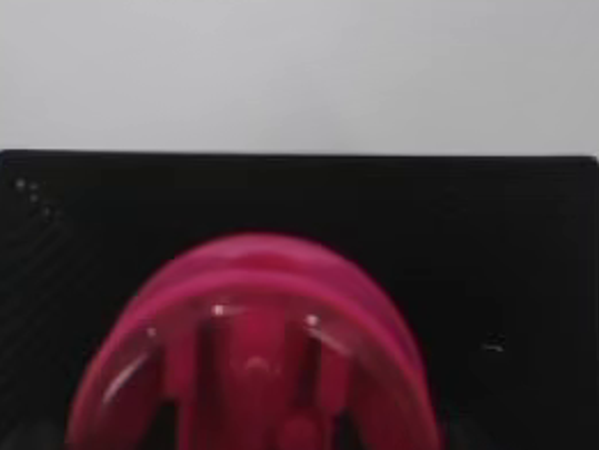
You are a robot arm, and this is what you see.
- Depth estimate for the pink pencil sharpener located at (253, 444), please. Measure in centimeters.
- About 10.8cm from the camera.
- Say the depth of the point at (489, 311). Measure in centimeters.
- 12.6cm, roughly.
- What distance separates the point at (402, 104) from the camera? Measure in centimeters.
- About 25.0cm from the camera.
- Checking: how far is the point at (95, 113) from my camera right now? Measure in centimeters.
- 25.5cm.
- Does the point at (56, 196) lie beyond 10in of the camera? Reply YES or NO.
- NO
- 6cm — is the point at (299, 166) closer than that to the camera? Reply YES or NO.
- NO
